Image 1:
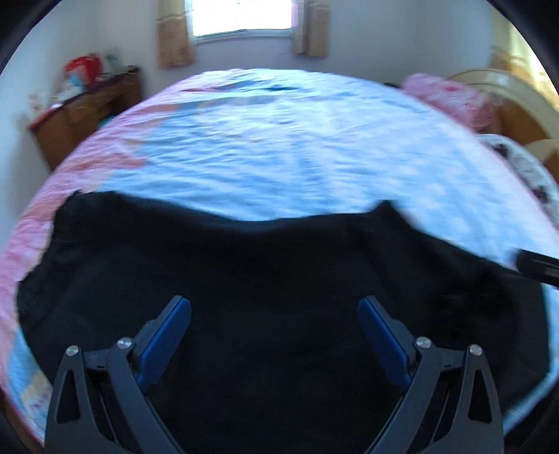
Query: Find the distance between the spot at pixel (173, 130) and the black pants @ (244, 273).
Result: Estimated: 14.0 inches.
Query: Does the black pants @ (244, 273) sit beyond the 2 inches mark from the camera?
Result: Yes.
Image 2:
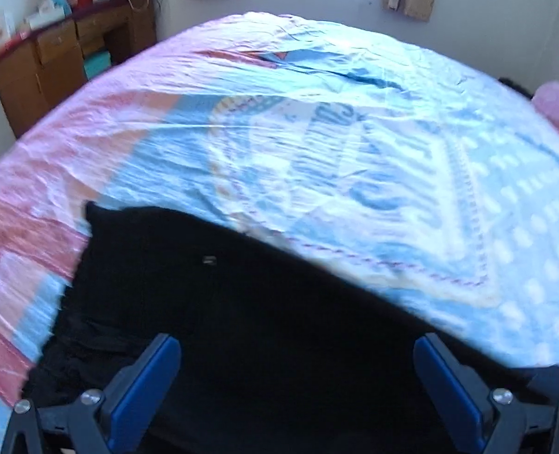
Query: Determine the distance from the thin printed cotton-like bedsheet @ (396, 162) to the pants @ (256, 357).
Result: About 10.2 inches, straight-line.
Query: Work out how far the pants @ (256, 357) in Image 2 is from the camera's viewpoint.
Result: About 6.3 inches.
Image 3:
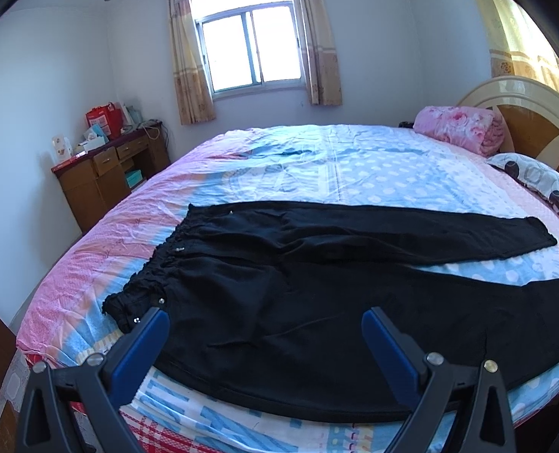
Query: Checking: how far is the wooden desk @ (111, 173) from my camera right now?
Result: 59.8 inches from the camera.
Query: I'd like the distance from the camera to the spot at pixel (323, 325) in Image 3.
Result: Looks like 9.4 inches.
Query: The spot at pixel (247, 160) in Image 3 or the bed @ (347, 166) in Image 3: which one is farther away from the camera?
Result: My answer is the spot at pixel (247, 160) in Image 3.
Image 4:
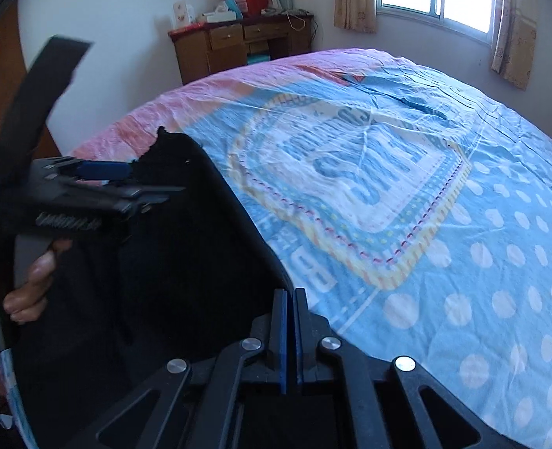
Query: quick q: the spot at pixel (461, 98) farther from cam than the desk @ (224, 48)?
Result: No.
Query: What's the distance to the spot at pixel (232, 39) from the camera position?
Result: The spot at pixel (232, 39) sits about 53.9 inches away.
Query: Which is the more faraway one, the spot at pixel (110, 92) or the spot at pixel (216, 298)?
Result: The spot at pixel (110, 92) is more distant.
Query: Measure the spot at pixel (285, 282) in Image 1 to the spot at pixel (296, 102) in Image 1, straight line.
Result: Looks like 19.1 inches.
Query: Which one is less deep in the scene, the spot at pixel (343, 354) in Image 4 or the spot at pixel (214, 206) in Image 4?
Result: It looks like the spot at pixel (343, 354) in Image 4 is nearer.
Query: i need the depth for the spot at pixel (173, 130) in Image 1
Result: 13.5 inches or so.
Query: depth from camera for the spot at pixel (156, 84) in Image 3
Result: That's 78.5 inches.
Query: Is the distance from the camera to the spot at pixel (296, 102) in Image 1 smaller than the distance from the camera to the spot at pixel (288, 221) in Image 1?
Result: No.
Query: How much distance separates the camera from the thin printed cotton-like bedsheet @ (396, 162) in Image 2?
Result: It's 12.0 inches away.
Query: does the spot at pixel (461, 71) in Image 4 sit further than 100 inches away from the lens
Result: No.
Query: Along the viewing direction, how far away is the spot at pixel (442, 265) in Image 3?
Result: 11.8 inches from the camera.
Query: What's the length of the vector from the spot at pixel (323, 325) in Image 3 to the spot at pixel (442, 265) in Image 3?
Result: Best guess: 8.8 inches.
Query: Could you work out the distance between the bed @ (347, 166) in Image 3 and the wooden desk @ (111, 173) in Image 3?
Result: approx 71.0 inches
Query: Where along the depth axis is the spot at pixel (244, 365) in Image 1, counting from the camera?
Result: Estimated at 4.0 inches.
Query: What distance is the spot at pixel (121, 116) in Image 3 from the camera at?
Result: The spot at pixel (121, 116) in Image 3 sits about 74.9 inches away.
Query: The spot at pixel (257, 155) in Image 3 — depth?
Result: Somewhere near 35.1 inches.
